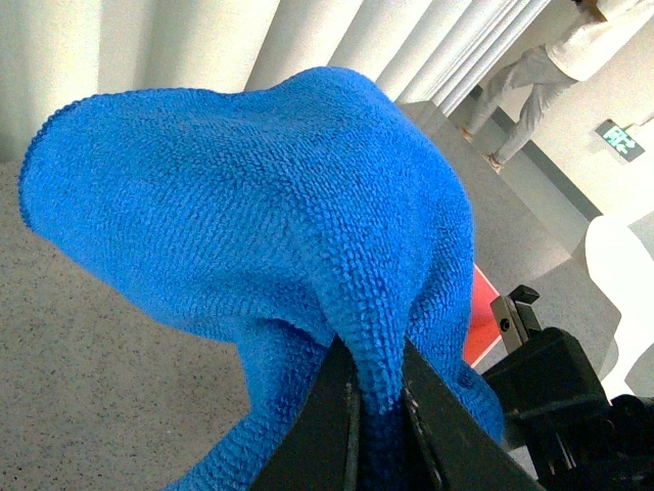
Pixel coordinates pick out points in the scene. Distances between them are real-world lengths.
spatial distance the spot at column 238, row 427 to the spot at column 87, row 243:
3.1 inches.
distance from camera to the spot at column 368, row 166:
4.2 inches.
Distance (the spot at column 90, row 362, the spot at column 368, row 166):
14.2 inches.
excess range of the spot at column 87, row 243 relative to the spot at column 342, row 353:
1.9 inches.
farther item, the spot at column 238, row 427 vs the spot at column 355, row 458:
The spot at column 238, row 427.
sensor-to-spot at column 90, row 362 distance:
14.2 inches.
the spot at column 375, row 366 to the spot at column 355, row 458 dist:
0.7 inches.
